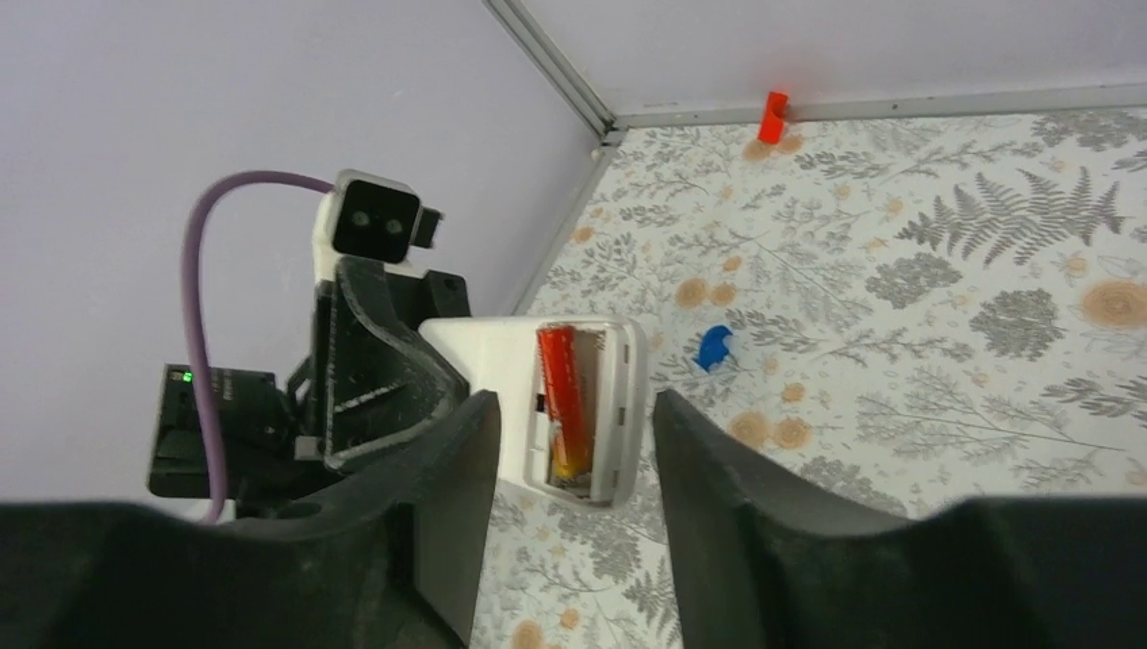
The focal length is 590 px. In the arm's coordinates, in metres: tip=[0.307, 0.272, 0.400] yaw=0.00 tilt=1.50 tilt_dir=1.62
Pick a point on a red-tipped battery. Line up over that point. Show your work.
Red-tipped battery: pixel (571, 459)
Spot straight below the gripper: (595, 415)
Gap right in the image ≈ -0.011 m
Gap up in the image ≈ -0.009 m
Image right, in the arm's axes = (cos(yaw), sin(yaw)) = (cos(0.00), sin(0.00)) = (1.000, 0.000)
Image up, in the arm's axes = (-sin(yaw), cos(yaw)) = (0.000, 1.000)
Move = gap right × image right + gap up × image up = -0.011 × (1.000, 0.000) + (-0.009) × (0.000, 1.000) = (-0.011, -0.009) m
New position = tip + move = (0.307, 0.272) + (-0.011, -0.009) = (0.296, 0.263) m
Distance to move = √((-0.011)² + (-0.009)²) = 0.014 m
Already lined up (within 0.02 m)? 0.014 < 0.02, so yes
